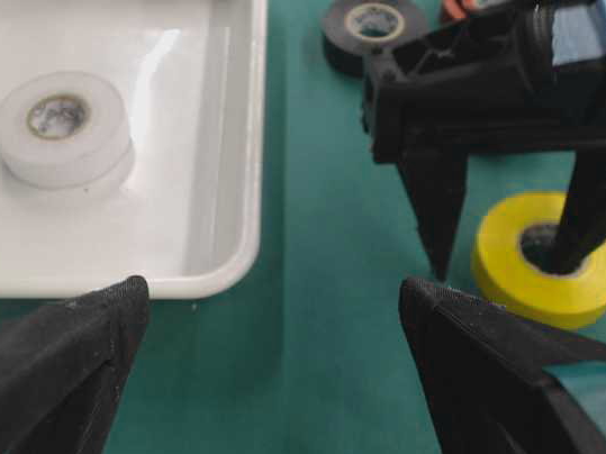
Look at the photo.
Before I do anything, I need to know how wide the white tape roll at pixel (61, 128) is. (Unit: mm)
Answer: 75 millimetres
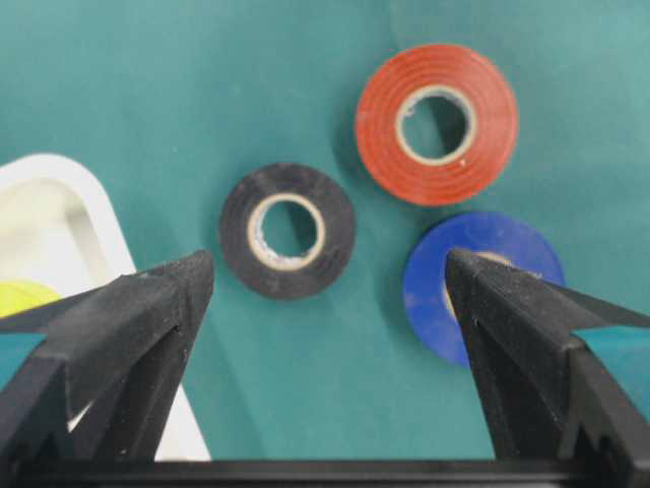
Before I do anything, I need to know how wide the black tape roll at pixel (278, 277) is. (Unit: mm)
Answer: 66 millimetres
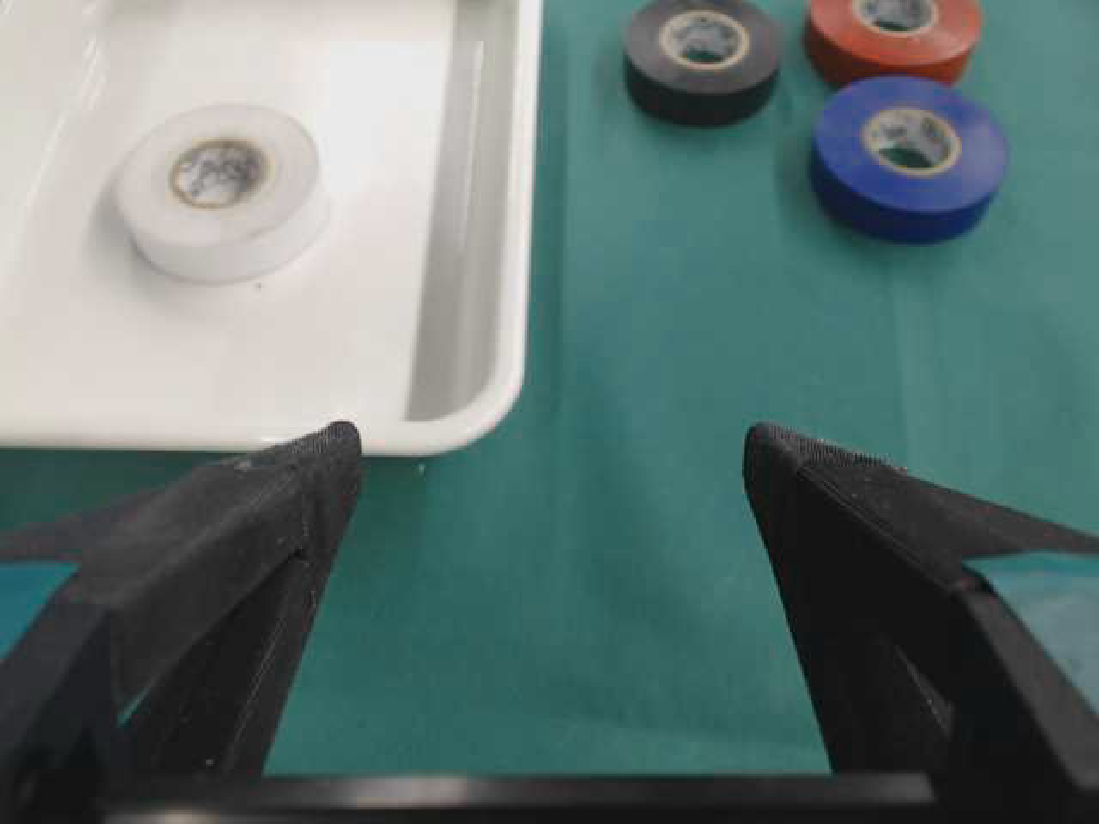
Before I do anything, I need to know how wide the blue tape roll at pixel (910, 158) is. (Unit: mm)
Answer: 73 millimetres
